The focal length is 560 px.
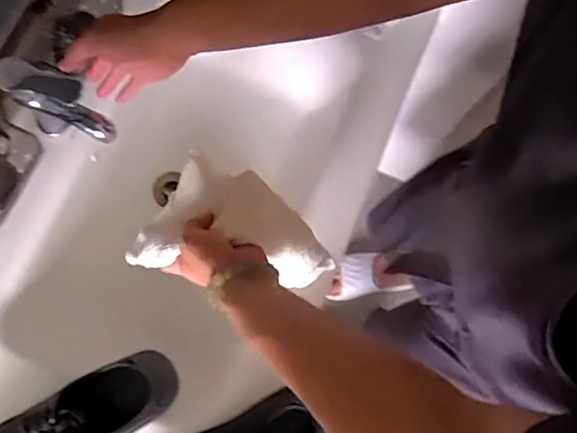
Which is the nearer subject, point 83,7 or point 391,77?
point 83,7

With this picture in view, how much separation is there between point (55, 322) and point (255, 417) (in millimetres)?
314

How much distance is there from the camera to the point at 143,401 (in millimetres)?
638

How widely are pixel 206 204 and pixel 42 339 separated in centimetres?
32.8

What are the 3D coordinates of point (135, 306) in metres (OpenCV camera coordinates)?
(-0.229, 0.133, 0.835)

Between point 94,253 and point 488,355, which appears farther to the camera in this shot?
point 94,253

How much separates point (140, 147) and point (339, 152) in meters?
0.302

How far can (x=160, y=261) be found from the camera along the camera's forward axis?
1.968 feet

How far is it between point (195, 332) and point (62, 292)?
0.665ft

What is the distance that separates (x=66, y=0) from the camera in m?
0.741

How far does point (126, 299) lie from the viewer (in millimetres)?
832

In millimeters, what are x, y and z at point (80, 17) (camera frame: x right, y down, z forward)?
(-270, -257, 705)

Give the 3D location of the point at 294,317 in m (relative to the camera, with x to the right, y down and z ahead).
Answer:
(0.005, 0.090, 0.507)

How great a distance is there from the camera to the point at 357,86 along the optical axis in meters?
0.854

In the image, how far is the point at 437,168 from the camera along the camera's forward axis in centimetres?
58.3

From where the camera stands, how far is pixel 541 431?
0.299 m

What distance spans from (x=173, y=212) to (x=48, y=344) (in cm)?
28.6

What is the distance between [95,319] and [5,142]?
279 millimetres

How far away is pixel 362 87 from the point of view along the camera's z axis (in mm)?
854

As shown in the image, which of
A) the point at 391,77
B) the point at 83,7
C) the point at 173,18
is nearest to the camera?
the point at 173,18

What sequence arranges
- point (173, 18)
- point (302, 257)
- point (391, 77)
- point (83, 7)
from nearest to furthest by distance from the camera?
point (173, 18) → point (302, 257) → point (83, 7) → point (391, 77)

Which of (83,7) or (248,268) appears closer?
(248,268)

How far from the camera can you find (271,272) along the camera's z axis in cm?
55.5
